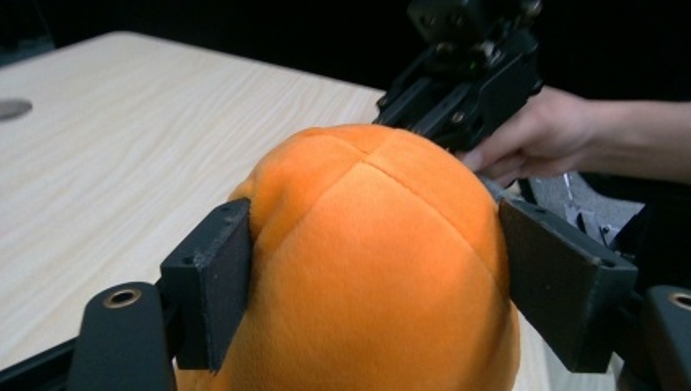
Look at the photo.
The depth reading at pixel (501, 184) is twenty-four centimetres.
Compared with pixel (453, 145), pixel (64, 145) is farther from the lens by thirteen centimetres.
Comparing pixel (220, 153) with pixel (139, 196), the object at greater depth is pixel (220, 153).
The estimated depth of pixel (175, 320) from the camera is six centimetres.
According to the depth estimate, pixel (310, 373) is eight centimetres from the camera.
